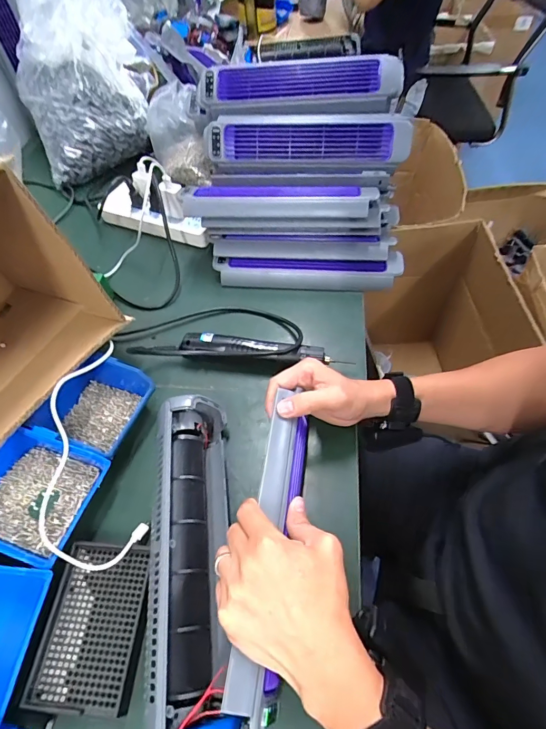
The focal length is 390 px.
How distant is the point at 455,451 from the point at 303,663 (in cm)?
42.8

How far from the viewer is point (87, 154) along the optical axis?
796 millimetres

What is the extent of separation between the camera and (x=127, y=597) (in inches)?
15.60

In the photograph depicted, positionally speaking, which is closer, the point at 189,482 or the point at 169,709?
the point at 169,709

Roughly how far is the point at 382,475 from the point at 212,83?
66.4 cm

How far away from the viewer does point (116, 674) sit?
36.0 cm

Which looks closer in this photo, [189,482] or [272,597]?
[272,597]

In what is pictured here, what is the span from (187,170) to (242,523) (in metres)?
0.709

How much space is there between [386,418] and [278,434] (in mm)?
150

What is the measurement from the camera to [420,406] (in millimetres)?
457

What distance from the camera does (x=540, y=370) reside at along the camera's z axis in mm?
451

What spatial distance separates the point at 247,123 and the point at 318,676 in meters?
0.672

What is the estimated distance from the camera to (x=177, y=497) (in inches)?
15.58

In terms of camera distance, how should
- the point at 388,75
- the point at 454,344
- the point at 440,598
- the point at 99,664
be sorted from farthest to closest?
the point at 454,344 > the point at 388,75 > the point at 440,598 > the point at 99,664

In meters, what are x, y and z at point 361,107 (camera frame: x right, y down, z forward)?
(0.138, -0.397, 0.605)

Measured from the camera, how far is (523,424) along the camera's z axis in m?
0.467

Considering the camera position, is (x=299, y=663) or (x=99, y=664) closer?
(x=299, y=663)

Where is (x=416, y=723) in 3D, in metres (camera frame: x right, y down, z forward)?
(0.095, 0.238, 0.258)

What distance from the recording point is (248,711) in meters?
0.289

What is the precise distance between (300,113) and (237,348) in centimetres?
37.9

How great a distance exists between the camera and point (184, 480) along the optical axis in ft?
1.337

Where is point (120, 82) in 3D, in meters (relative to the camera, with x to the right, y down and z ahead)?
(-0.304, -0.562, 0.778)

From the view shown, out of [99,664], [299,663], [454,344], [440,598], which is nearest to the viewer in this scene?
[299,663]
